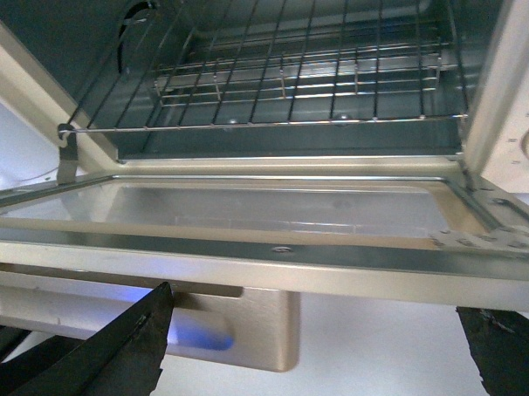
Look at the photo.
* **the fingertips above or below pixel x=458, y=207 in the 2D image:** below
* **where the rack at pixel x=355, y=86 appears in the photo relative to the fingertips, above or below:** above
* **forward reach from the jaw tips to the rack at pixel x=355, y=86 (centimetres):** 22
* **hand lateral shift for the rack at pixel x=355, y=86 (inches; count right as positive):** 2
